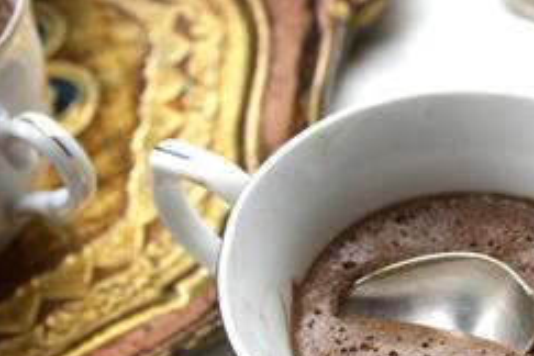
Looking at the teacup handle at pixel (179, 201), how wide is it (mm)? Say it as you would aloud. Answer: Eighteen millimetres.
i need the depth for the teacup handle at pixel (179, 201)
[mm] Say it as you would aloud. Answer: Three hundred twenty-five millimetres.
